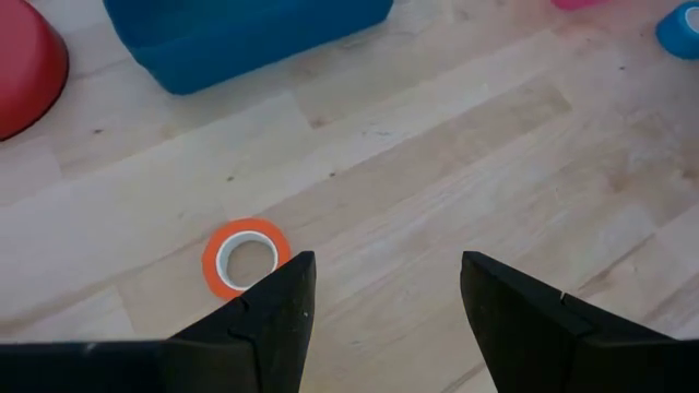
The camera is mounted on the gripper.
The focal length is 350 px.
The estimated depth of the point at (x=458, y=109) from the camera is 34.4 cm.
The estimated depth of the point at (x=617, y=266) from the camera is 31.2 cm.
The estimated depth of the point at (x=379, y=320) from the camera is 27.1 cm.
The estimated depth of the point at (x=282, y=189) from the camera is 29.5 cm.
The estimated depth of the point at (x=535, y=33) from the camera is 39.0 cm.
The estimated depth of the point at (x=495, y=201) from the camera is 31.7 cm.
